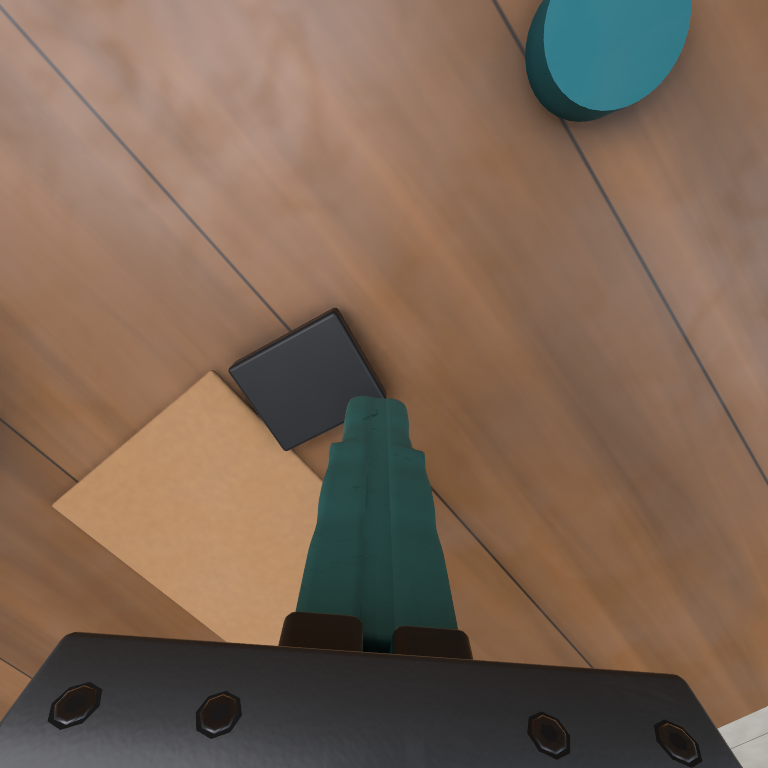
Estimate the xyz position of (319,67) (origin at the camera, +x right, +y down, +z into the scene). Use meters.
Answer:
(-0.024, -0.119, 0.166)

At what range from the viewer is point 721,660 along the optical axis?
0.923 ft

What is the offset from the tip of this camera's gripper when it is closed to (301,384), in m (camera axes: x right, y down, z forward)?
(-0.034, -0.012, 0.031)

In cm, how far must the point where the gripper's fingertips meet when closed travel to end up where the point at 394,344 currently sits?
4.9

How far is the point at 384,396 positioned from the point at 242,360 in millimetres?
65

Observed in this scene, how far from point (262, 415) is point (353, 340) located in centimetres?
5.5

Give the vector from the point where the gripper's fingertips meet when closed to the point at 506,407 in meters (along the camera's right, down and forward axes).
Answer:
(0.063, -0.001, 0.049)

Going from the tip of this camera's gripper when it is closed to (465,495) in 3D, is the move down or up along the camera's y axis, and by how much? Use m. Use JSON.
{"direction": "down", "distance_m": 0.046}

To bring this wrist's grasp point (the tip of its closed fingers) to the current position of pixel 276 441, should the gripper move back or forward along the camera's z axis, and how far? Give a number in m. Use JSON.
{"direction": "forward", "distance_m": 0.051}

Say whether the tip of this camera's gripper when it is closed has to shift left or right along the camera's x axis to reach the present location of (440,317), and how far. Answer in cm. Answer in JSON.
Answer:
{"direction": "right", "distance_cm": 2.9}

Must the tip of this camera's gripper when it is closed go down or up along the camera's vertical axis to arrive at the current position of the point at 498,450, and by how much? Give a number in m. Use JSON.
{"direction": "down", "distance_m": 0.021}

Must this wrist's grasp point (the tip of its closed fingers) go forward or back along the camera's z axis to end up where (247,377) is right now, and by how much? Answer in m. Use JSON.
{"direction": "forward", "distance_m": 0.030}

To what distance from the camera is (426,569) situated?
0.280ft

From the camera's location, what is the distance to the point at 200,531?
9.36 inches

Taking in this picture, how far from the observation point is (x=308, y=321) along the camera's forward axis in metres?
0.20

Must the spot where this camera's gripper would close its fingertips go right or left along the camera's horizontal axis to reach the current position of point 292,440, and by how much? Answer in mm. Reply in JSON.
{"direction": "left", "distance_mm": 40}

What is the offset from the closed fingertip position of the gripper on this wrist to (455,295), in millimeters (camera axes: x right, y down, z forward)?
(35, -52, 30)

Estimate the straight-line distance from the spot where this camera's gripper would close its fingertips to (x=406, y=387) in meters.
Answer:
0.05

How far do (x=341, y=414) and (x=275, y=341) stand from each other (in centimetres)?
4.4

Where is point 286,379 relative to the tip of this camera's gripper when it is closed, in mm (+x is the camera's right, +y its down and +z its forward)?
(-40, -15, 30)
